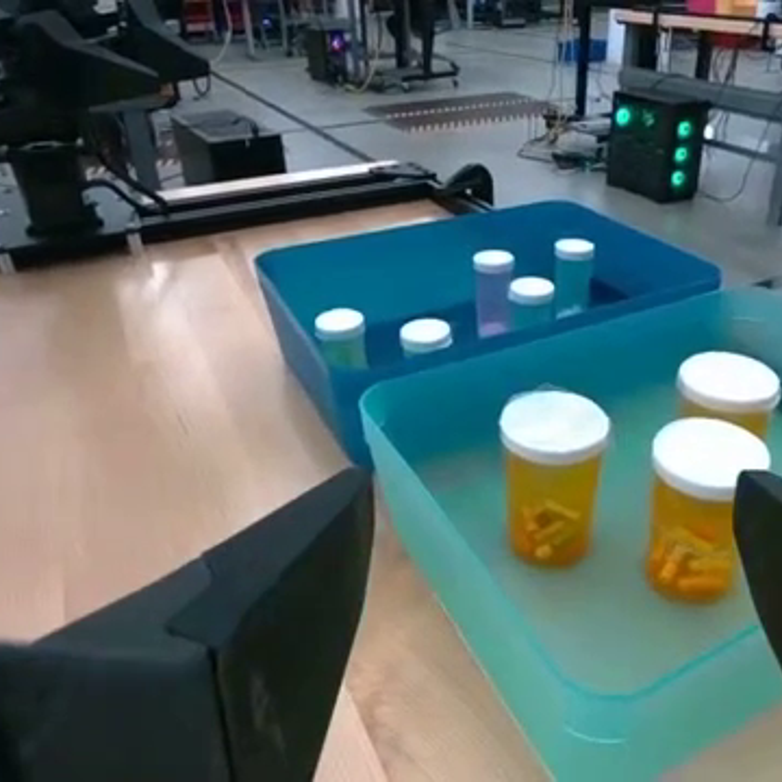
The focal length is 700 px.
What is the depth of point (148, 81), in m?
0.446
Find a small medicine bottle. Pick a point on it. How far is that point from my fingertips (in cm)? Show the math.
Where the fingertips would meet: pixel (554, 505), depth: about 10.9 cm
Small medicine bottle: pixel (555, 424), depth: about 29.3 cm
Ahead = object depth - fingertip depth = 29.3 - 10.9 = 18.4 cm
Right of the fingertips: about 1.8 cm
Down from the fingertips: about -0.3 cm
Straight-line distance = sqrt(ahead^2 + right^2 + down^2) = sqrt(18.4^2 + 1.8^2 + (-0.3)^2) = 18.5 cm
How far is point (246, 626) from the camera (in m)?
0.065
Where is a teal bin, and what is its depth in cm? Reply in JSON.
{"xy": [678, 685], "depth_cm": 19.4}
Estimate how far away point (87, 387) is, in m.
0.454
